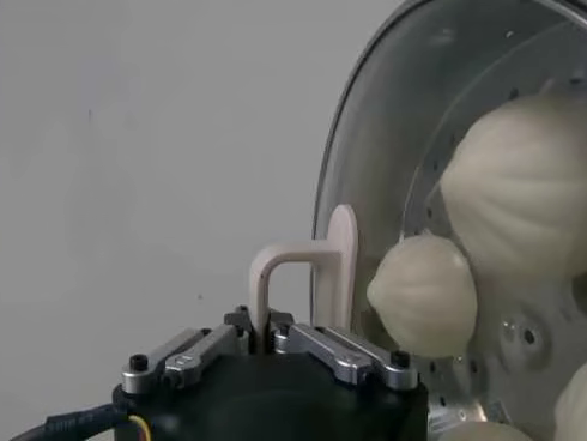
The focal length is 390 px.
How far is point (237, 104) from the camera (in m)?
0.482
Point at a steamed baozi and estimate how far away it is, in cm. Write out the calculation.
Pixel: (422, 296)
Edges: (422, 236), (422, 355)
Span in pixels = 355 - 236 = 119 px
Actual span ≈ 7.4 cm
Depth = focal length × actual span / span in pixels = 390 × 7.4 / 119 = 24.3 cm
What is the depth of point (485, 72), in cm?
21.2
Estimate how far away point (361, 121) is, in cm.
25.8
